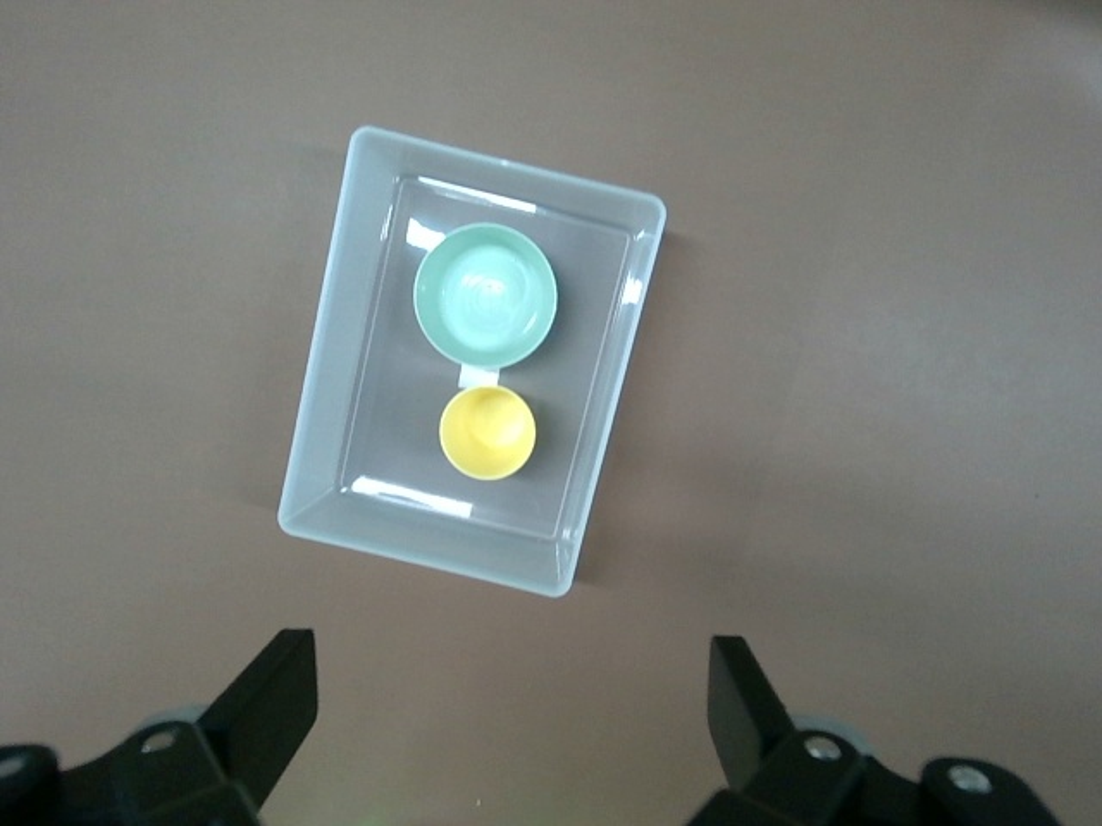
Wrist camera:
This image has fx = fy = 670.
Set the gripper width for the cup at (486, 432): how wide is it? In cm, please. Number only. 7.9
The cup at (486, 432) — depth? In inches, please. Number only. 22.9
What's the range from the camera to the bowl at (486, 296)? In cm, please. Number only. 60.6
